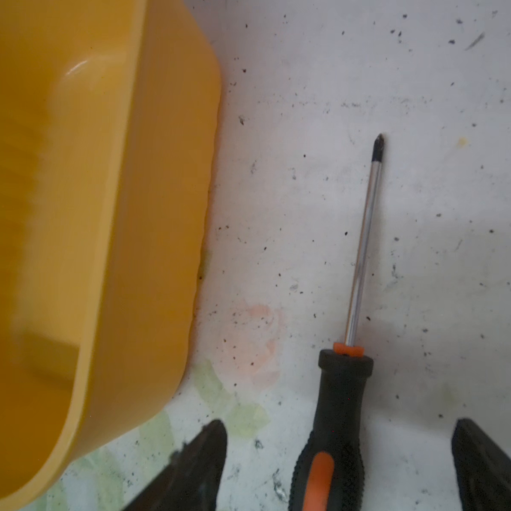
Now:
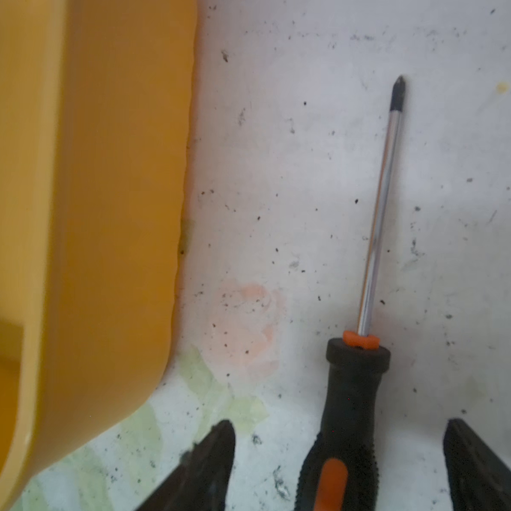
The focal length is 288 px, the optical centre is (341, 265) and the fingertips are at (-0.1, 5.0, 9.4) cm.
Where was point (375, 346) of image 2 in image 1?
[360, 354]
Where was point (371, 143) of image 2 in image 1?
[357, 186]
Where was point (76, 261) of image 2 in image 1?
[124, 280]
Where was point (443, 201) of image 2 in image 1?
[417, 232]
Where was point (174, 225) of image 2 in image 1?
[195, 254]
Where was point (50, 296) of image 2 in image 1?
[105, 305]
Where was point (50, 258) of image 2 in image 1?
[108, 276]
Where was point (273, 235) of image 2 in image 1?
[276, 262]
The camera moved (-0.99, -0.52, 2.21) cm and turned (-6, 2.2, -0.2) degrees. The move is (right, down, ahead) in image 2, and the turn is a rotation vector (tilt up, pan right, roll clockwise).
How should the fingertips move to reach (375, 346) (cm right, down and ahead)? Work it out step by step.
In image 1: (360, 354)
Lens distortion: small
With the camera's turn undone = (360, 354) rotated by (6, -2.2, 0.2) degrees = (348, 322)
Parallax in x = 348 - 375 = -27 px
Pixels from centre = 348 - 341 = 7 px
Depth = (focal length · move right - pixels from centre · move ahead) / parallax = (288 · (-0.99) - 7 · 2.21) / (-27) = (-285.12 - 15.47) / (-27) = -300.59 / (-27) = 11.1 cm
Right of the camera ≈ 1.3 cm
Down from the camera ≈ 2.9 cm
Offset = (right, down, depth) - fingertips = (1.3, 2.9, 11.1) - (-0.1, 5.0, 9.4) = (1.4, -2.1, 1.7) cm
Between the fingers? no
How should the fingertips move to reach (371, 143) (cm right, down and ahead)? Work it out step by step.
In image 1: (357, 186)
Lens distortion: small
With the camera's turn undone = (357, 186) rotated by (6, -2.2, 0.2) degrees = (347, 153)
Parallax in x = 347 - 371 = -24 px
Pixels from centre = 347 - 341 = 6 px
Depth = (focal length · move right - pixels from centre · move ahead) / parallax = (288 · (-0.99) - 6 · 2.21) / (-24) = (-285.12 - 13.26) / (-24) = -298.38 / (-24) = 12.4 cm
Right of the camera ≈ 1.3 cm
Down from the camera ≈ -4.9 cm
Offset = (right, down, depth) - fingertips = (1.3, -4.9, 12.4) - (-0.1, 5.0, 9.4) = (1.4, -9.9, 3.0) cm
Between the fingers? no
